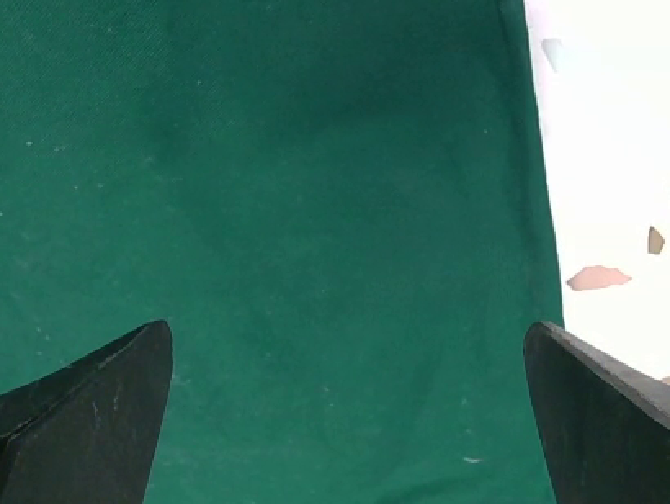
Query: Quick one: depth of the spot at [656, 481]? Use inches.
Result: About 3.3 inches
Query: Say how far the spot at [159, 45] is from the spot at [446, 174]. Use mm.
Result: About 87 millimetres
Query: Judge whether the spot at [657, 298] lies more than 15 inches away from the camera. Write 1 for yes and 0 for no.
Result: 0
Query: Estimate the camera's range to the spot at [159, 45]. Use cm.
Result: About 16.8 centimetres
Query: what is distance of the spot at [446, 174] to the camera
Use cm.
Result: About 18.9 centimetres
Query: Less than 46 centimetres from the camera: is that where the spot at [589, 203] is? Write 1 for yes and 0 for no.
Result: 1
